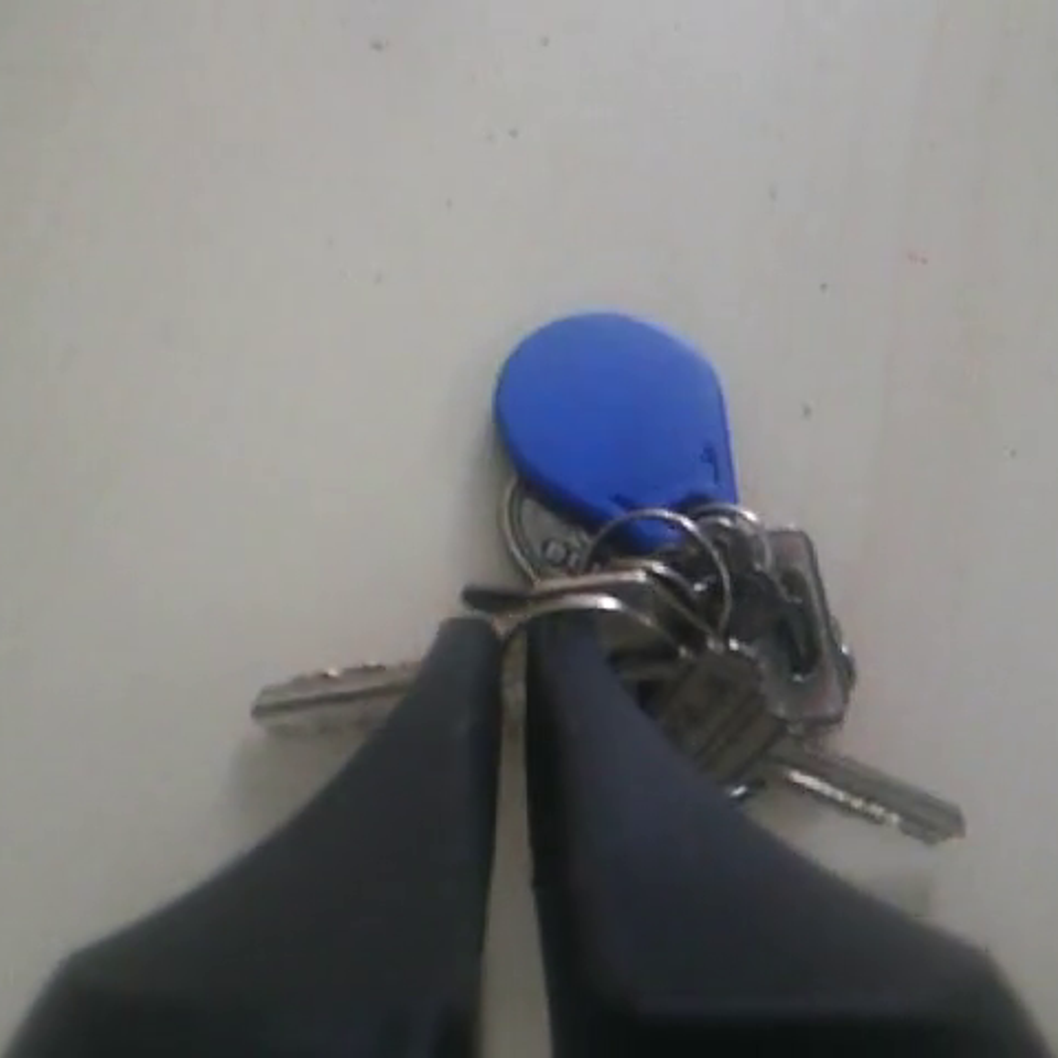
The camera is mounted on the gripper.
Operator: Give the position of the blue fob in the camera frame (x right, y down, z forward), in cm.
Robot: (1.2, -0.8, 14.3)
